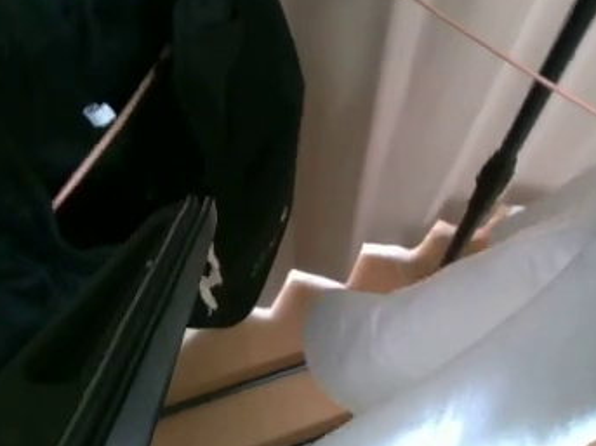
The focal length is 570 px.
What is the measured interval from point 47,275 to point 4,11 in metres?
0.144

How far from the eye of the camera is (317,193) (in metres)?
1.067

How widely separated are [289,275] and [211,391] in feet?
1.036

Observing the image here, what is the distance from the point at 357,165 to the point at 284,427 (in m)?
0.618

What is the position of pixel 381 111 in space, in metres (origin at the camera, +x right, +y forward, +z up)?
(0.132, 0.895, 0.176)

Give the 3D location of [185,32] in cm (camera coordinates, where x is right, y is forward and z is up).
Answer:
(-7.6, 40.9, 13.2)

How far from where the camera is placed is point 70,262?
35.3cm

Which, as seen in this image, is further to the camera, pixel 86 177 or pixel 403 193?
pixel 403 193

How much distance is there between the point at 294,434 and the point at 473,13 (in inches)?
36.33

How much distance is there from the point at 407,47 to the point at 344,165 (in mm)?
266

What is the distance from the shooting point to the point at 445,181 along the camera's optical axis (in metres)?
1.172

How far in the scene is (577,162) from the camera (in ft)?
4.199

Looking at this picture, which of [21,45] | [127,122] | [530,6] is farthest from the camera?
[530,6]

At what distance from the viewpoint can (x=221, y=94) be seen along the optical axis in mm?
465

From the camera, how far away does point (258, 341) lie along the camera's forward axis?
4.468ft

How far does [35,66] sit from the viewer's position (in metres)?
0.351

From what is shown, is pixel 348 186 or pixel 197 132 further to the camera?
pixel 348 186

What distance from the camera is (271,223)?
651mm

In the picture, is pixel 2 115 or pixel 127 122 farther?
pixel 127 122

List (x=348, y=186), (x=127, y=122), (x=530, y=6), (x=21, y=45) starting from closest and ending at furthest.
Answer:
(x=21, y=45)
(x=127, y=122)
(x=530, y=6)
(x=348, y=186)

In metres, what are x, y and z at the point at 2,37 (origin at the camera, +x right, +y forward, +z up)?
(-0.153, 0.324, 0.098)

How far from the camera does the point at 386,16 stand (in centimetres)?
72.3

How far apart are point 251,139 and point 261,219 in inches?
3.85
